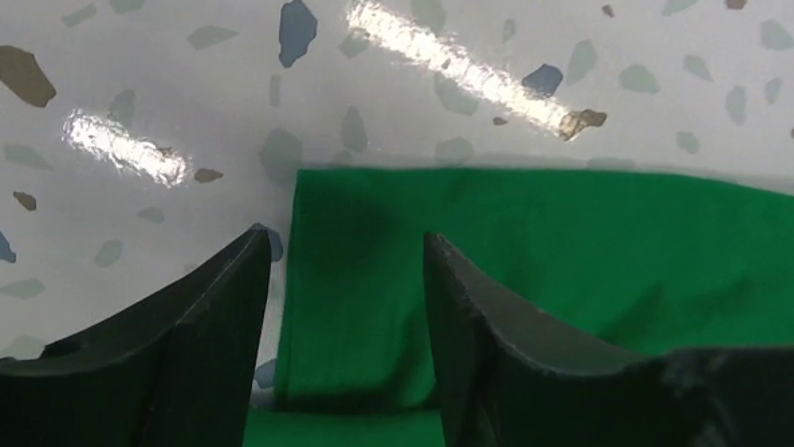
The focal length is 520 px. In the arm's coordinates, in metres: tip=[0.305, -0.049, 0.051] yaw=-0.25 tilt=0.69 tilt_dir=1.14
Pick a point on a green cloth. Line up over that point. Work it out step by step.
Green cloth: pixel (655, 262)
Spot straight below the gripper: (333, 209)
Offset right in the picture ~ 0.127 m
Offset up in the picture ~ -0.026 m
Picture right, in the arm's axes = (cos(yaw), sin(yaw)) = (cos(-0.25), sin(-0.25)) = (0.969, -0.247)
Picture up, in the arm's axes = (-sin(yaw), cos(yaw)) = (0.247, 0.969)
Move = offset right * picture right + offset up * picture up = 0.127 * (0.969, -0.247) + (-0.026) * (0.247, 0.969) = (0.117, -0.057) m
New position = tip + move = (0.305, -0.049) + (0.117, -0.057) = (0.422, -0.106) m
Distance to move = sqrt(0.117**2 + (-0.057)**2) = 0.130 m
Lined up before the move (within 0.02 m)? 0.130 >= 0.02, so no
